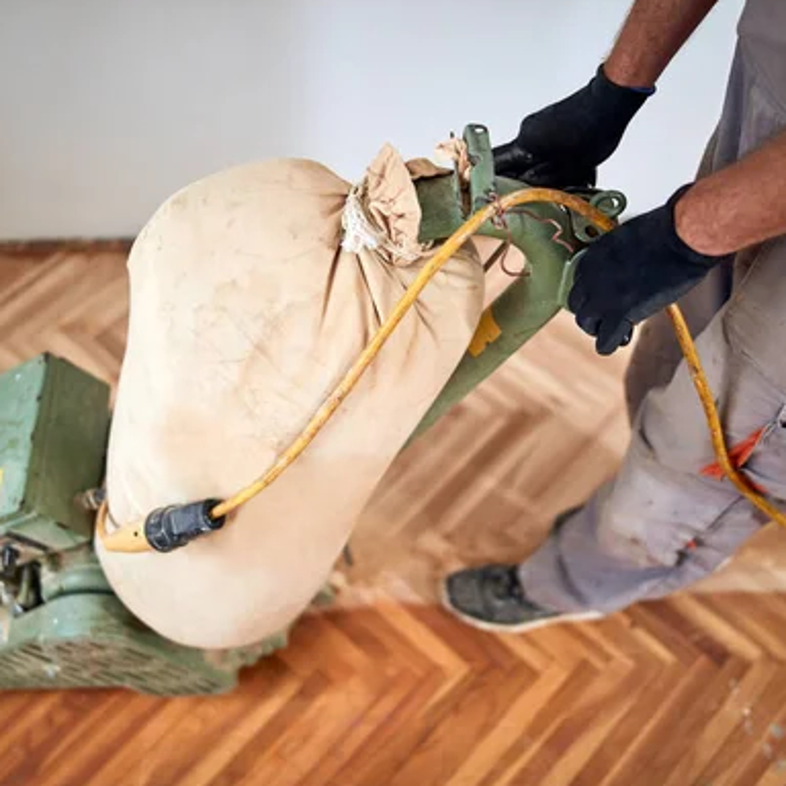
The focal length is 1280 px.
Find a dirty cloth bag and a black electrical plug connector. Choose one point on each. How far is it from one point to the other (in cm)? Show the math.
Dirty cloth bag: at (265, 381), depth ≈ 140.1 cm
Black electrical plug connector: at (181, 525), depth ≈ 147.2 cm
Offset across the image ≈ 19.3 cm
Depth offset = 147.2 - 140.1 = 7.1 cm
Distance = sqrt(offset across the image^2 + depth offset^2) = sqrt(19.3^2 + 7.1^2) = 20.6 cm
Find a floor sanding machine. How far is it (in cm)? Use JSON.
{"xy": [58, 475], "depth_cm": 176.7}
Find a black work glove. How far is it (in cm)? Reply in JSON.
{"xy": [633, 275], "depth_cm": 137.0}
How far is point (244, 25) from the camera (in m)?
2.217
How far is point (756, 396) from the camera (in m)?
1.598
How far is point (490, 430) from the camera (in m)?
2.446
